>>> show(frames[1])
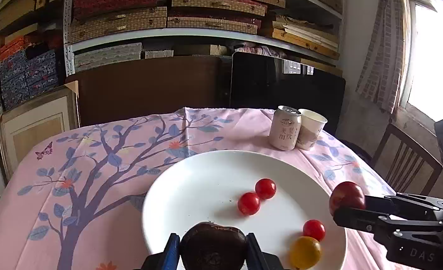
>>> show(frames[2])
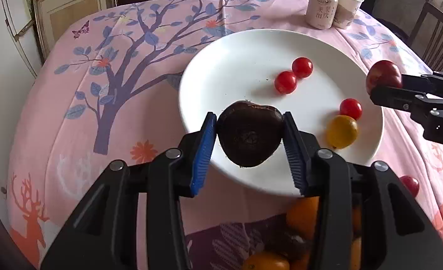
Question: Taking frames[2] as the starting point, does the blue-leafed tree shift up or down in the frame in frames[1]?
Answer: down

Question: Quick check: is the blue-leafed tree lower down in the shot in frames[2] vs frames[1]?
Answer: no

